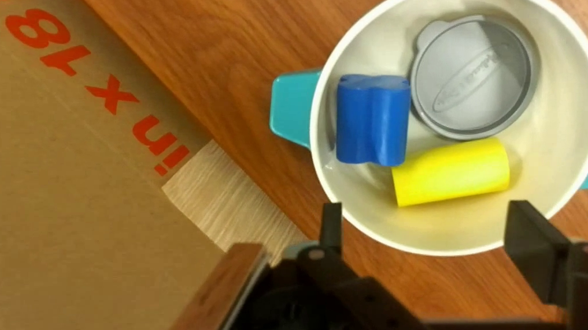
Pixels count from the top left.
Would taping a card over the right half of the image leave the round grey lid mostly uncovered?
Answer:
no
Is the round grey lid closer to the image's right edge than to its left edge?
Answer:
yes
Is it wrong to say the blue lobed block located at (372, 95) isn't to the right of the yellow cylinder-like block located at (462, 169)?
Answer:
no
If this photo were flipped top to bottom, would the yellow cylinder-like block located at (462, 169) appear to the right or left of the blue lobed block located at (372, 95)?
Answer:
right
Picture a shutter sliding up over the image from the bottom. Which gets covered first: the blue lobed block located at (372, 95) or the yellow cylinder-like block located at (462, 169)?
Answer:
the yellow cylinder-like block
